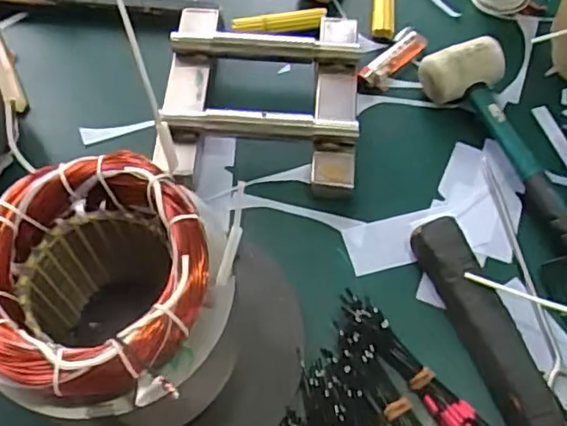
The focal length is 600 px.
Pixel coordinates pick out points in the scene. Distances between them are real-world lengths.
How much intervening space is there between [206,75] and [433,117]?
22.2 cm

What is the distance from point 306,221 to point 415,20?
0.279 meters

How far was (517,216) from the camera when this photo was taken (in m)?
0.530

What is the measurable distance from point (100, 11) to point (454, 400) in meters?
0.497

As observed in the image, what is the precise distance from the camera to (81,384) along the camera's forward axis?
29.8cm

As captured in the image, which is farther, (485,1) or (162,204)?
(485,1)

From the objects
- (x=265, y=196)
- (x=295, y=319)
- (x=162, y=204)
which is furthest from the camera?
(x=265, y=196)

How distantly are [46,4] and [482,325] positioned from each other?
52.2cm

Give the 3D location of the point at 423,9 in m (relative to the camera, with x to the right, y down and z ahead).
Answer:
(0.154, -0.223, 0.660)

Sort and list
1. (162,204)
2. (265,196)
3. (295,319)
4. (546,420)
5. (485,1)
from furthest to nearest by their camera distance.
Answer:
(485,1), (265,196), (295,319), (546,420), (162,204)

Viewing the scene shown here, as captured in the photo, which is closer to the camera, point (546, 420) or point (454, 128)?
point (546, 420)

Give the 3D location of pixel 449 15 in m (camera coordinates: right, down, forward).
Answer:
(0.180, -0.213, 0.651)

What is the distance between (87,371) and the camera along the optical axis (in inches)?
11.48

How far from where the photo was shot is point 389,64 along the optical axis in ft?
1.974

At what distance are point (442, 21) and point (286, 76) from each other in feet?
0.636

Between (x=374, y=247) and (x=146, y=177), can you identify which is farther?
(x=374, y=247)

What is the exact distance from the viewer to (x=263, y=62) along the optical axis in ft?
1.903

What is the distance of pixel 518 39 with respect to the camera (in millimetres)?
624

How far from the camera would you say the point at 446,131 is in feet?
1.880

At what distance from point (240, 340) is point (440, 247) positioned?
174 mm

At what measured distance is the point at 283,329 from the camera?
47.0 cm

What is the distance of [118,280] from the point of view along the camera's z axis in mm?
448

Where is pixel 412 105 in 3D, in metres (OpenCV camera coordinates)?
(0.127, -0.106, 0.591)
